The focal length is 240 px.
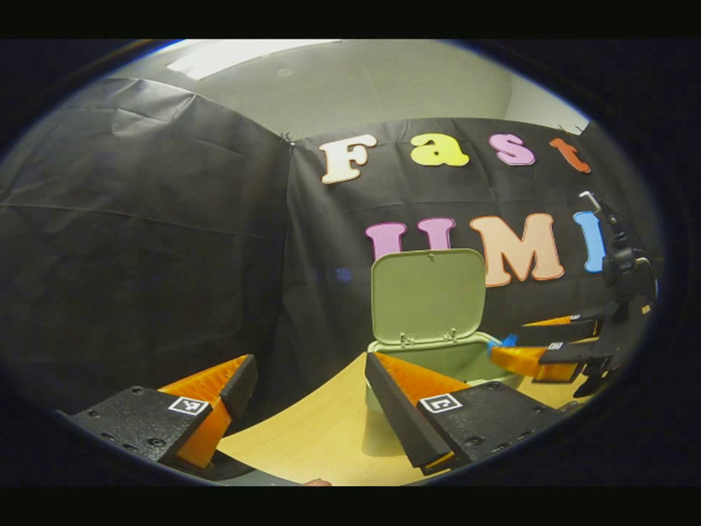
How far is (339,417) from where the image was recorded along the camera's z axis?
419 millimetres

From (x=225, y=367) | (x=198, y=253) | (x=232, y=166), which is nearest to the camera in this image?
(x=225, y=367)

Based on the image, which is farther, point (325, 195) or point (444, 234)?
point (325, 195)

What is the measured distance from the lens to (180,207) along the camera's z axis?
494 mm

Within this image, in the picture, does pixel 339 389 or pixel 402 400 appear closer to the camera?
pixel 402 400

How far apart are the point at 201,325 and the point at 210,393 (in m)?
0.59

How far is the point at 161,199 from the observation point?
0.43 meters

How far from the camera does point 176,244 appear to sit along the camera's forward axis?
1.576ft

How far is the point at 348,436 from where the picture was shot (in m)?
0.34

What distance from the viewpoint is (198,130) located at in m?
0.54

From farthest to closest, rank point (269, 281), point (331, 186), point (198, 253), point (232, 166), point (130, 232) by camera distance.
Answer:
1. point (331, 186)
2. point (269, 281)
3. point (232, 166)
4. point (198, 253)
5. point (130, 232)

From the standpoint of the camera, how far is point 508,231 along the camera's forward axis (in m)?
0.68

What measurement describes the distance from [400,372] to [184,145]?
819mm

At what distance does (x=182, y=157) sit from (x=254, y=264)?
19.80 inches

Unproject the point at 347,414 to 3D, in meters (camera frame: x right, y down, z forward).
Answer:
(0.011, 0.398, 0.430)

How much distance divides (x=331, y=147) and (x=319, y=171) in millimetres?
182

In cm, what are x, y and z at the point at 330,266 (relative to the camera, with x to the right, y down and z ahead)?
(-8.2, 1.6, 94.6)

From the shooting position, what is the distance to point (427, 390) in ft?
0.30

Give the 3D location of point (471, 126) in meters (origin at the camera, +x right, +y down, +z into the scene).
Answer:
(0.599, -0.709, 0.784)

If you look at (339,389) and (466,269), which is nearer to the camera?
(466,269)

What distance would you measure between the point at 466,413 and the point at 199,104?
1.07m

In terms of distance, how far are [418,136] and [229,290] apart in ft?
3.50

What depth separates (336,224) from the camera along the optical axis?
943mm
